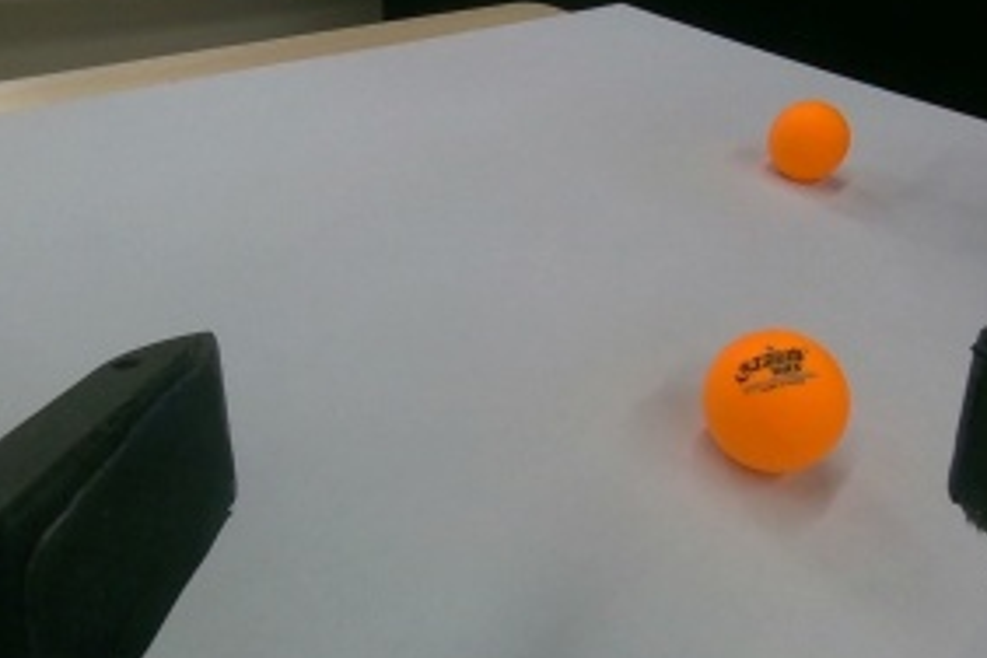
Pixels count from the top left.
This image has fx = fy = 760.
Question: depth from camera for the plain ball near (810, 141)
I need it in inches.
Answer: About 14.7 in.

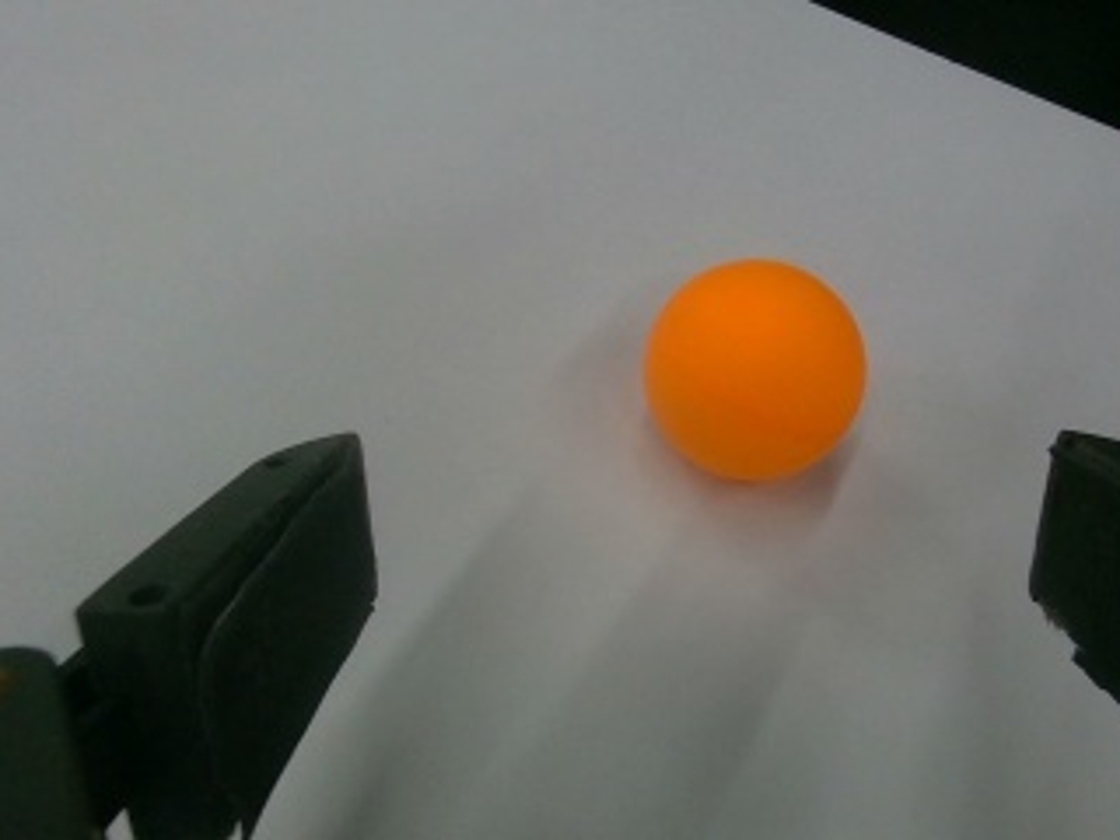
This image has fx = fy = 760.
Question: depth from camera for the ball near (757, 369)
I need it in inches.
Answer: About 4.9 in.

